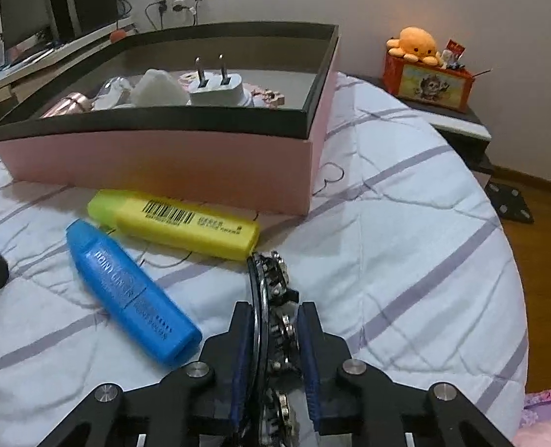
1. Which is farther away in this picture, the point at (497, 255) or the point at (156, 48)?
The point at (156, 48)
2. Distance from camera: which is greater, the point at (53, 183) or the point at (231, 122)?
The point at (53, 183)
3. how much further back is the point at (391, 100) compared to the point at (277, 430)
0.176 m
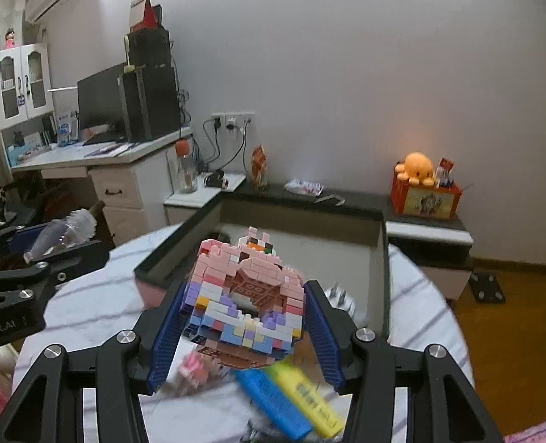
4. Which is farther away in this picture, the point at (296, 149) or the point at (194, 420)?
The point at (296, 149)
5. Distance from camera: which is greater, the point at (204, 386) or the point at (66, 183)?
The point at (66, 183)
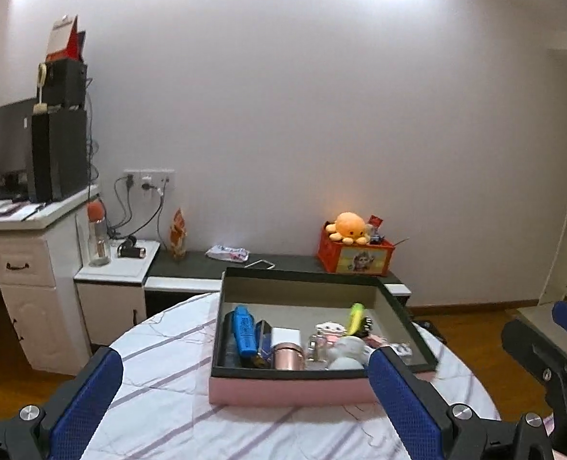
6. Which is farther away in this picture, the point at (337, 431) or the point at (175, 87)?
The point at (175, 87)
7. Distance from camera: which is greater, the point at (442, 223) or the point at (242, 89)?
The point at (442, 223)
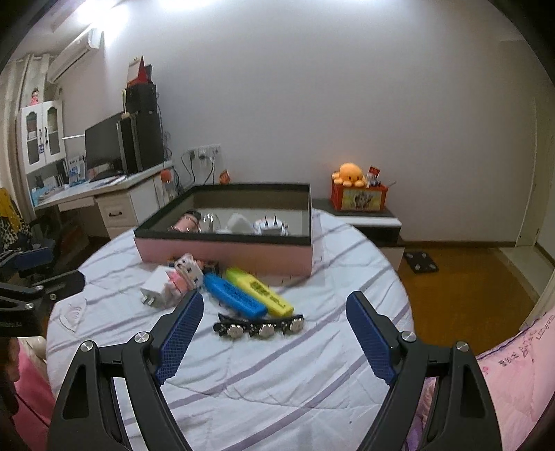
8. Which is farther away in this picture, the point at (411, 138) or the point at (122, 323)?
The point at (411, 138)
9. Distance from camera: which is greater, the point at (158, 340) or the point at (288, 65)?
The point at (288, 65)
